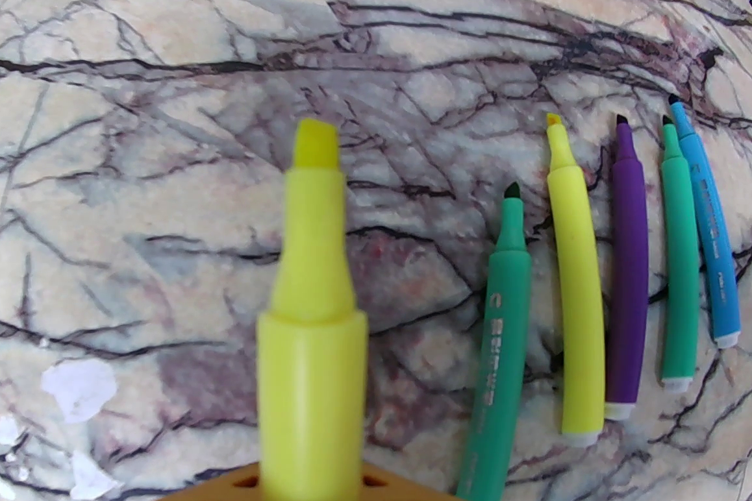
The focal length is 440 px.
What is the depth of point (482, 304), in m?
0.136
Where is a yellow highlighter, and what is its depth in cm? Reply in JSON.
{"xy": [583, 396], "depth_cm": 11.2}
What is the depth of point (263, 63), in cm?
17.1
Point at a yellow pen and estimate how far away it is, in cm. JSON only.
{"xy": [312, 332], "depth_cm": 5.0}
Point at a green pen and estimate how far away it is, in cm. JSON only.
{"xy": [485, 466], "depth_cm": 11.0}
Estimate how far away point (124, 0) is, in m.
0.195
